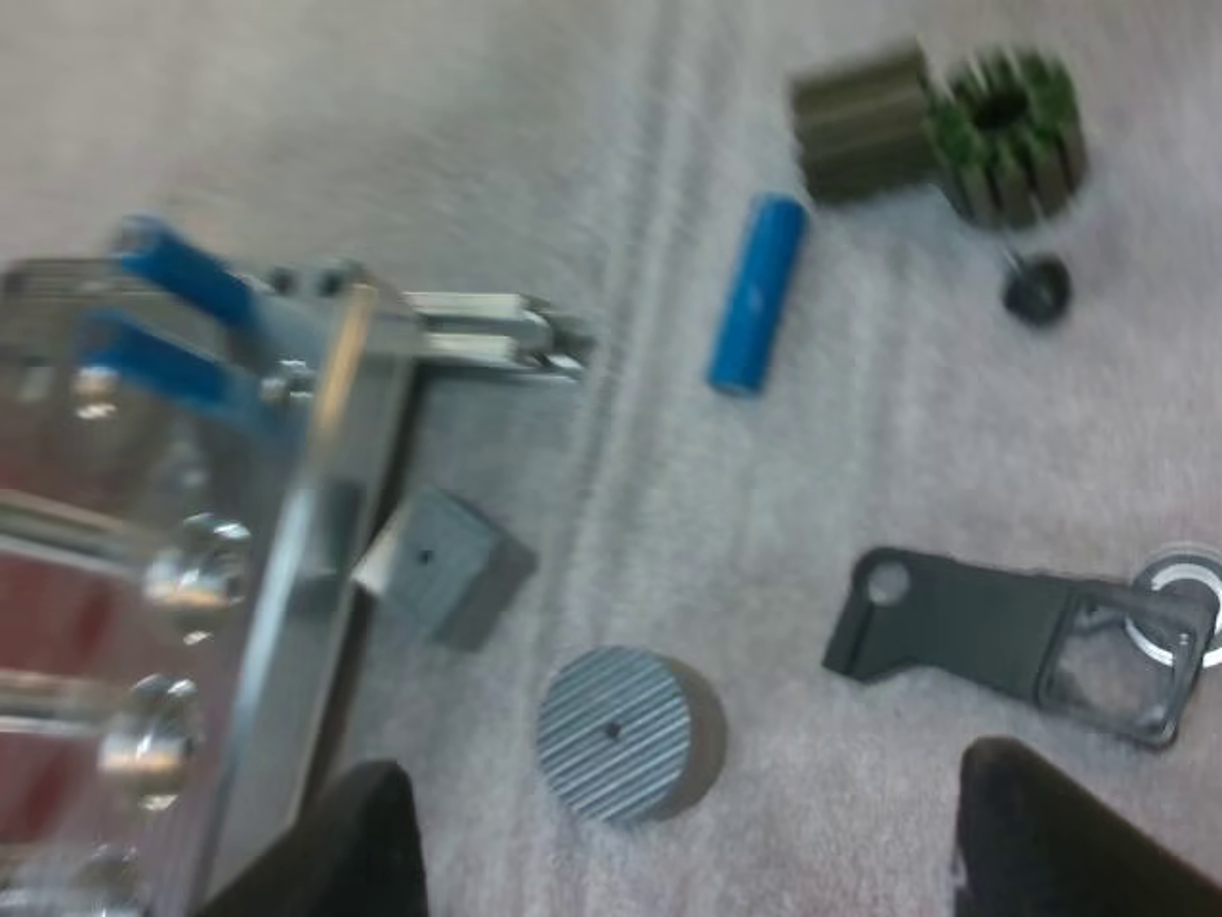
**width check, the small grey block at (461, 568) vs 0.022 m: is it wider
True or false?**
true

